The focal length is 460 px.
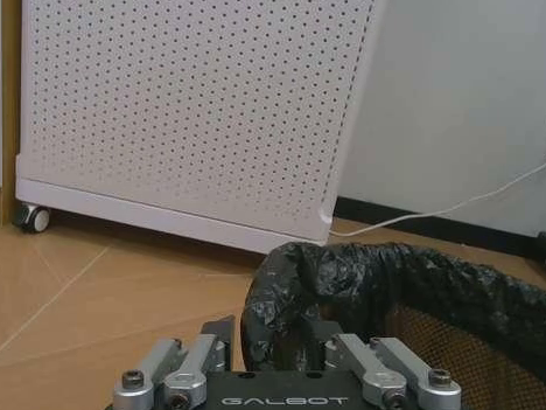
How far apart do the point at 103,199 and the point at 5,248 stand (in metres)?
0.181

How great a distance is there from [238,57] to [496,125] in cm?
76.5

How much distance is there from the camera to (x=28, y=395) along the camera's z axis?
46.7 cm

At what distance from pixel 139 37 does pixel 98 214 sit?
0.307 metres

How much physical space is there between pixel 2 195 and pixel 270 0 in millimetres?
567

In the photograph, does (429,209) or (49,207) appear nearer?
(49,207)

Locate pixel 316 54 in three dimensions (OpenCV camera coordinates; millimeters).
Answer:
(64, -223, 697)

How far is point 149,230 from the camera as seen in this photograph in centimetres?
93.0

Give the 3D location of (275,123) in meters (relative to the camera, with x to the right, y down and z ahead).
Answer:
(0.004, -0.128, 0.731)

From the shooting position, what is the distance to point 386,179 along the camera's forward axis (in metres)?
1.235

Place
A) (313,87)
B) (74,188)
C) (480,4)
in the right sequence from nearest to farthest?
(313,87)
(74,188)
(480,4)

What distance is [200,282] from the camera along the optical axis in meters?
0.777

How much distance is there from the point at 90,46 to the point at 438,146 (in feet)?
2.828

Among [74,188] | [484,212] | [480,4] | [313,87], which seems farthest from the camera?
[484,212]

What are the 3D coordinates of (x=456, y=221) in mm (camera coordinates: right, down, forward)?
(487, 44, 1247)

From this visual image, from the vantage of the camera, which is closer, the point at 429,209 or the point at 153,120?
the point at 153,120

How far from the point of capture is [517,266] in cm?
117.0

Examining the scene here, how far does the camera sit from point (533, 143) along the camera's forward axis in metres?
1.180

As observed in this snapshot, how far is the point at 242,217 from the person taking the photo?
30.81 inches

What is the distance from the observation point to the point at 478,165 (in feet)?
3.957

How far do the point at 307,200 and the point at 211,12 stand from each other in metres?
0.324

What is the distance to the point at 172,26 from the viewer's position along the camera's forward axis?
2.294 feet
